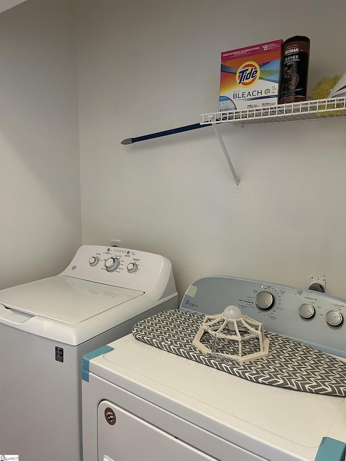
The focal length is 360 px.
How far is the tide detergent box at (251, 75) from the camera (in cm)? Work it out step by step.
Endpoints: (251, 45), (251, 108)
Actual size ≈ 21.3 cm
Size in the image = 108 − 45 = 63 px
Depth = focal length × actual size ÷ size in the image = 360 × 21.3 ÷ 63 = 121.7 cm
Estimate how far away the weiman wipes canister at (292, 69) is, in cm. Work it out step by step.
Endpoints: (297, 35), (292, 102)
Actual size ≈ 21.7 cm
Size in the image = √((297 − 292)² + (102 − 35)²) = 67 px
Depth = focal length × actual size ÷ size in the image = 360 × 21.7 ÷ 67 = 116.6 cm
